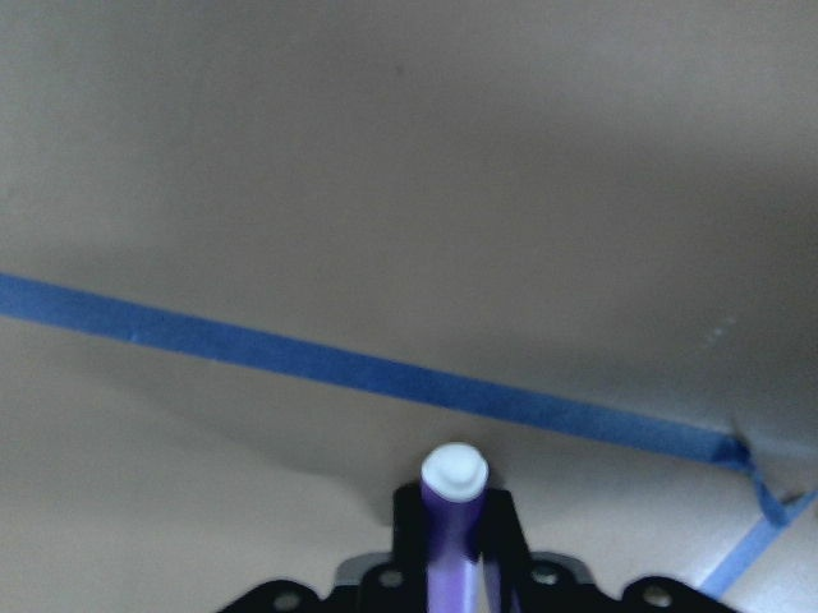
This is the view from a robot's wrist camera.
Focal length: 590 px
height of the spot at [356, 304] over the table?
About 0 centimeters
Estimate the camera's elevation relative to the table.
About 12 centimeters
